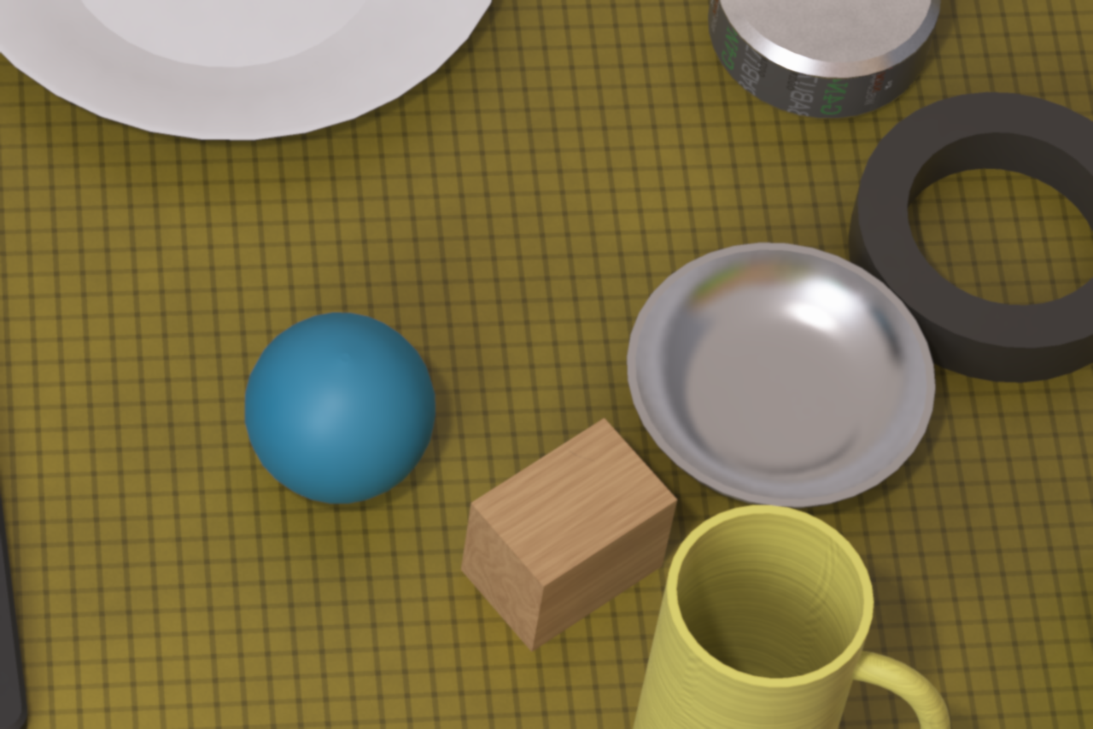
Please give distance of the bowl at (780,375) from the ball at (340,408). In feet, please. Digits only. 0.6
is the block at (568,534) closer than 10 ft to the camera Yes
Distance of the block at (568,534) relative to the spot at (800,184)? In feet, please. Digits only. 0.7
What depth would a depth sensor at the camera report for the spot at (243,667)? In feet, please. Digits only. 5.2
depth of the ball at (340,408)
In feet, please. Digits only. 5.2
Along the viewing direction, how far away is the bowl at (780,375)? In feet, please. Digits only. 5.5
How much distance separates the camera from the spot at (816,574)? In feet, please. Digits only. 5.0
